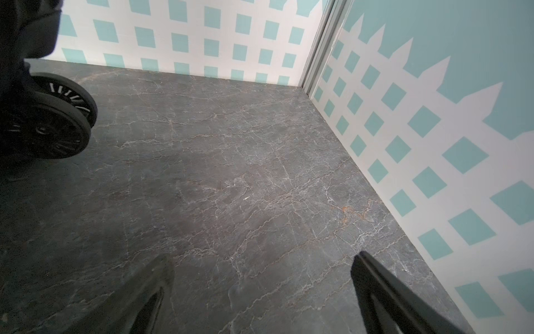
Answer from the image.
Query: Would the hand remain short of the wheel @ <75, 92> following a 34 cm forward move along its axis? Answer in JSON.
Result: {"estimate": false}
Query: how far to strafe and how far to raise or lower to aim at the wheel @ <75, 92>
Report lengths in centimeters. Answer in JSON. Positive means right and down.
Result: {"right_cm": -20.0, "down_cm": -6.2}
